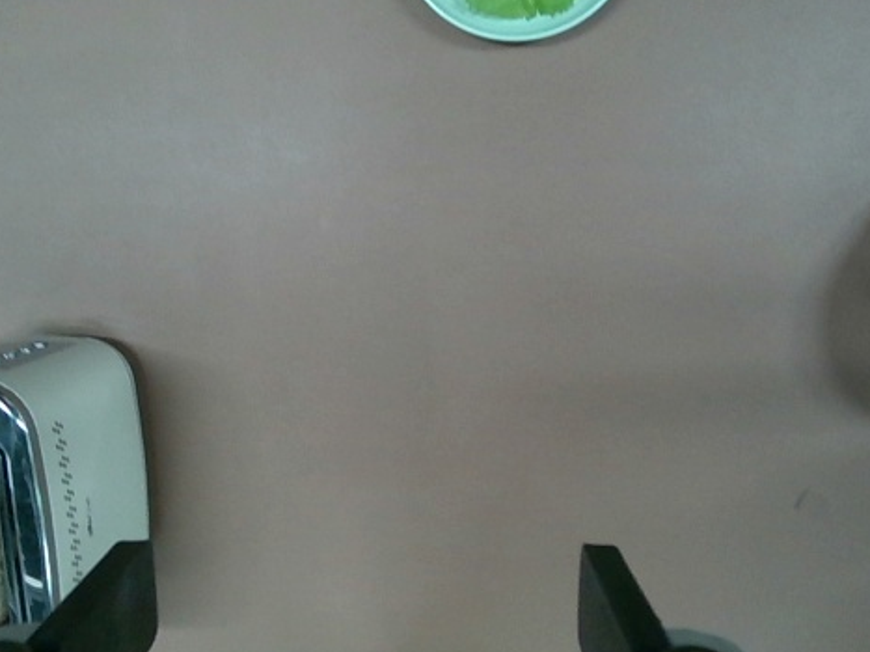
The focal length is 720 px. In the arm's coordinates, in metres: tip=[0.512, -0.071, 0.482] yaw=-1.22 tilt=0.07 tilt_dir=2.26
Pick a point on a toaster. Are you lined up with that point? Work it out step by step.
Toaster: at (15, 492)
Spot straight below the gripper: (438, 324)
Gap right in the image ≈ -0.293 m
Gap up in the image ≈ -0.096 m
Image right, in the arm's axes = (cos(yaw), sin(yaw)) = (cos(-1.22), sin(-1.22)) = (0.344, -0.939)
Image up, in the arm's axes = (-sin(yaw), cos(yaw)) = (0.939, 0.344)
Move = gap right × image right + gap up × image up = -0.293 × (0.344, -0.939) + (-0.096) × (0.939, 0.344) = (-0.191, 0.242) m
Goal = tip + move = (0.512, -0.071) + (-0.191, 0.242) = (0.321, 0.171) m
Length of the move = √((-0.191)² + 0.242²) = 0.308 m
Lined up (within 0.02 m)? 0.308 ≥ 0.02, so no
